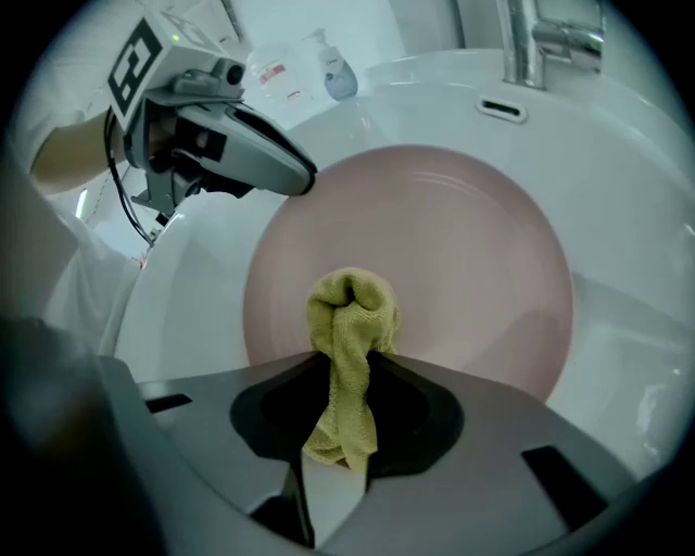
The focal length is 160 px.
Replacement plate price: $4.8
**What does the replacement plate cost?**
The replacement plate costs $4.8.

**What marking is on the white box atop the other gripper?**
A black-and-white square fiducial pattern

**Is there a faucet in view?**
Yes, a shiny metal faucet is at the top of the photo.

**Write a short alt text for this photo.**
A gripper holds a yellow-green cloth over a pink plate in a white sink, with another gripper device nearby.

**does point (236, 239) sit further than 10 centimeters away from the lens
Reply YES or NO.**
YES

